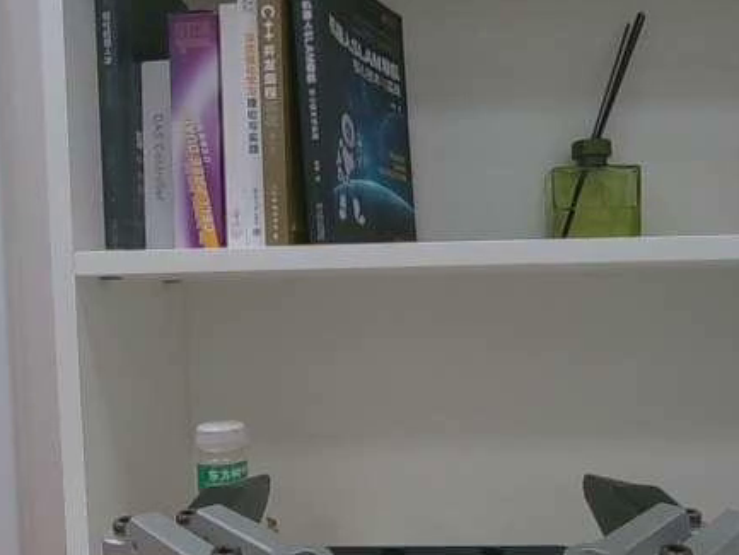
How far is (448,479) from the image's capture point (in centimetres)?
72.3

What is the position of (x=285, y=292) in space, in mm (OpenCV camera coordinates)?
(-91, 18, 743)

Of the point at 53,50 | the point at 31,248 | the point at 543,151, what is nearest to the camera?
the point at 53,50

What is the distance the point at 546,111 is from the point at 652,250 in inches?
11.41

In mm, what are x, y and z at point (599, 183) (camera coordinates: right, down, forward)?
(233, -94, 681)

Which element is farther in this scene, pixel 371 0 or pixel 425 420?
pixel 425 420

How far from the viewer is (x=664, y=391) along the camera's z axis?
70.7 centimetres

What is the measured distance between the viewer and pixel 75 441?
493mm

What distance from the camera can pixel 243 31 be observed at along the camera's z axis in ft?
1.858

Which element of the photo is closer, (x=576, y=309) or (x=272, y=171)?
(x=272, y=171)

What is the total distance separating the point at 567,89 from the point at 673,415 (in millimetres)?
369

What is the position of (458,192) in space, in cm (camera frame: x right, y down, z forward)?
(9.6, -9.0, 73.0)

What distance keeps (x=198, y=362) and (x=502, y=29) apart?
488mm

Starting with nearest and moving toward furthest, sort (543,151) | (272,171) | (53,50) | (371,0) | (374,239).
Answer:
(53,50) → (272,171) → (374,239) → (371,0) → (543,151)

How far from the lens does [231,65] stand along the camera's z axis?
574 millimetres

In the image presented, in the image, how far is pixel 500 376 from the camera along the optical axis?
2.368ft

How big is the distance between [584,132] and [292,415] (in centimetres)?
44.1

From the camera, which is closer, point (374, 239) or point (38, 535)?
point (374, 239)

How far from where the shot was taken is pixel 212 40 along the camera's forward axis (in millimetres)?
581

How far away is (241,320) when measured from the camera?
0.746 meters

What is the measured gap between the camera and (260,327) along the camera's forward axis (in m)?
0.744

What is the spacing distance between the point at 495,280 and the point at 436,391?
14.9 centimetres

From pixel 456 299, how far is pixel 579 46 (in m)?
0.298
